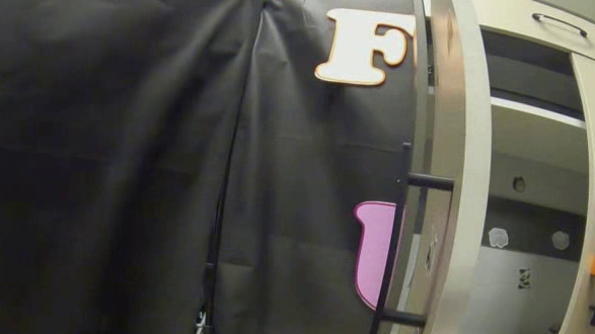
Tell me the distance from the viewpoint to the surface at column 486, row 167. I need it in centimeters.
Approximately 14.9 centimeters.
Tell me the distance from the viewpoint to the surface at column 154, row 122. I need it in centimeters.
Approximately 52.0 centimeters.
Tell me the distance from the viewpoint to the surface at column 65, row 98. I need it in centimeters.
Approximately 38.2 centimeters.
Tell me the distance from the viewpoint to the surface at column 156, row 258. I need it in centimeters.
Approximately 55.1 centimeters.
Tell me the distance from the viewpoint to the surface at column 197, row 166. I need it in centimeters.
Approximately 61.1 centimeters.
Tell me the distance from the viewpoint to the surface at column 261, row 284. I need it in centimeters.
Approximately 68.6 centimeters.
